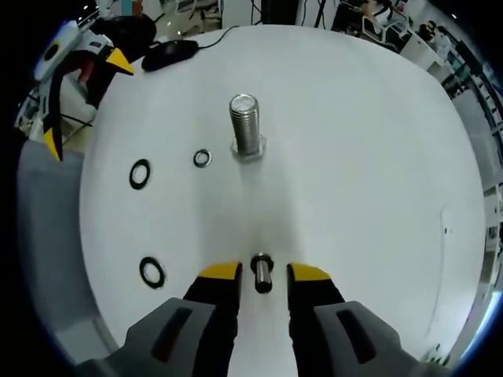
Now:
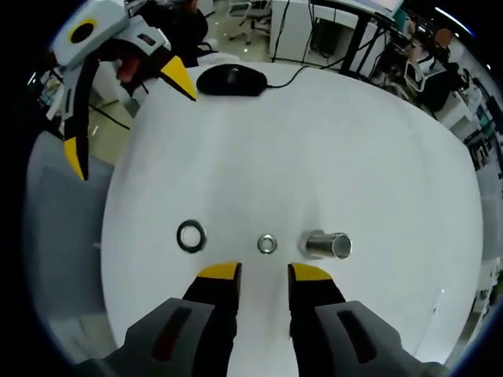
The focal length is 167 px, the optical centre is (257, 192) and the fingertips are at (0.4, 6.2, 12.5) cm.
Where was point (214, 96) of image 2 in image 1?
[155, 71]
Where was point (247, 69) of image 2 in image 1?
[182, 41]
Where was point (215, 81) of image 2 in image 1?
[155, 57]
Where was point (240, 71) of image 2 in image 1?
[176, 44]
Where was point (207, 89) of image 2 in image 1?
[150, 67]
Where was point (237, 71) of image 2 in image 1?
[174, 46]
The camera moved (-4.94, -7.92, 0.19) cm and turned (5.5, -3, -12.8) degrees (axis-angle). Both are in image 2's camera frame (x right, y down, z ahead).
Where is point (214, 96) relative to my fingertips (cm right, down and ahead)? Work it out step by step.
Same point in image 1: (155, 71)
Lens distortion: too large to triangulate
Depth by eye ≈ 22.1 cm
Right of the camera ≈ -6.7 cm
Down from the camera ≈ -14.7 cm
Offset = (right, down, depth) − fingertips = (-6.7, -14.7, 22.1) − (0.4, 6.2, 12.5) = (-7.1, -20.9, 9.6) cm
Between the fingers? no
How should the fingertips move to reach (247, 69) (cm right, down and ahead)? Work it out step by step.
Same point in image 1: (182, 41)
Lens distortion: too large to triangulate
Depth by eye ≈ 20.5 cm
Right of the camera ≈ -1.5 cm
Down from the camera ≈ -18.8 cm
Offset = (right, down, depth) − fingertips = (-1.5, -18.8, 20.5) − (0.4, 6.2, 12.5) = (-1.9, -25.0, 8.0) cm
Between the fingers? no
